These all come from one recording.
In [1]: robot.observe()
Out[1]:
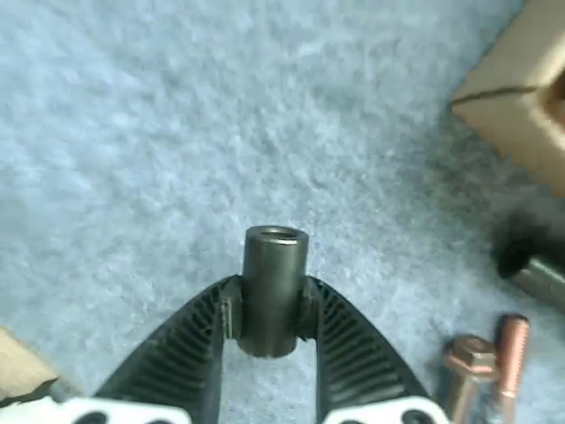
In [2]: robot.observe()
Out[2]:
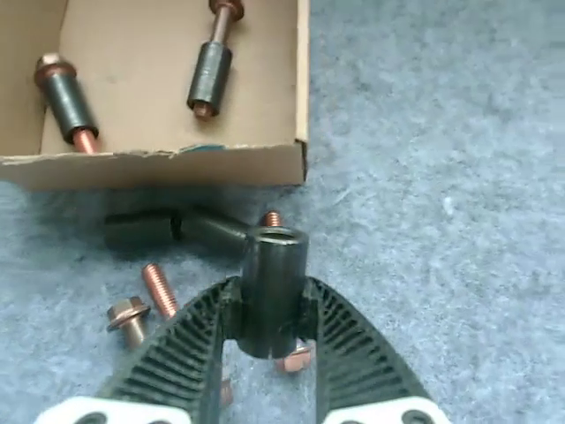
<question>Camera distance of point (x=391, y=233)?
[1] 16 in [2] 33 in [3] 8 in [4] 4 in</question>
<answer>[3]</answer>
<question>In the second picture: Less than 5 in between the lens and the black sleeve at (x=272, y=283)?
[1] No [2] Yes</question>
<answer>[2]</answer>
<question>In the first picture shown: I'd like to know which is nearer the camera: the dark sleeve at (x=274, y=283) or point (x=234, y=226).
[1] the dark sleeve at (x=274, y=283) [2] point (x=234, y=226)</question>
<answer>[1]</answer>
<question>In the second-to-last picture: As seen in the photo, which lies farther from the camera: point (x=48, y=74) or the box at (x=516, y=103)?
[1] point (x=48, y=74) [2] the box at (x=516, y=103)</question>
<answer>[1]</answer>
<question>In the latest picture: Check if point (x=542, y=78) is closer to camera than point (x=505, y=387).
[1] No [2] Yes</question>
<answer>[1]</answer>
